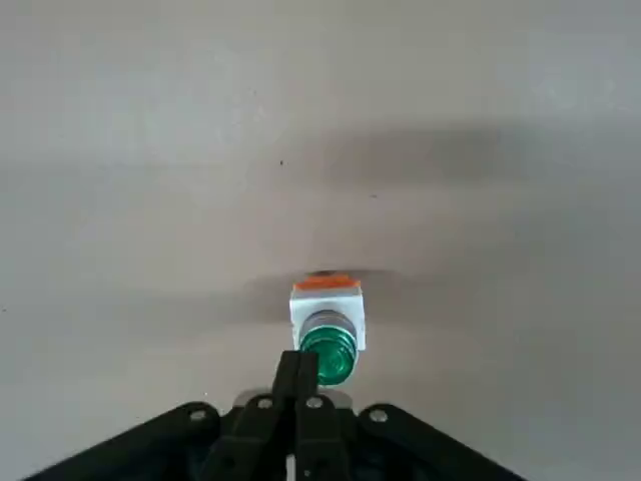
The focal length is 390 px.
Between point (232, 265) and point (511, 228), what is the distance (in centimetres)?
16.6

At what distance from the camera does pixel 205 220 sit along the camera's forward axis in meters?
0.228

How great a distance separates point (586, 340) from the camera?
0.243 metres

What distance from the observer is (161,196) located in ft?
0.737

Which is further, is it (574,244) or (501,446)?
(501,446)

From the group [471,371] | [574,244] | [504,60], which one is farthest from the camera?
[471,371]

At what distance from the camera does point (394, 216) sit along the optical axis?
0.225 metres

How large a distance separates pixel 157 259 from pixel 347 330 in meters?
0.130

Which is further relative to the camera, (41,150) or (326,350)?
(41,150)

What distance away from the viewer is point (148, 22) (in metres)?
0.201

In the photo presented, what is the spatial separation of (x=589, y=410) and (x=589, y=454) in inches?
1.40

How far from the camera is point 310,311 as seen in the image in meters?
0.189

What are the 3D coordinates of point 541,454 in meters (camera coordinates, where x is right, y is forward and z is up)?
(0.151, 0.266, -0.144)

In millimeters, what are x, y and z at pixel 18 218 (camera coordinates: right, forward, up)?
(-181, 229, 16)

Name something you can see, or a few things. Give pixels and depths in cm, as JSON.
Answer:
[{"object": "green switch", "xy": [329, 341], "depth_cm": 16.4}]

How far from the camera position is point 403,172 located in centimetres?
21.9

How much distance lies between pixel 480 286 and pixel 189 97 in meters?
0.200

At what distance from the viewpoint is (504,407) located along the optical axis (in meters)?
0.257
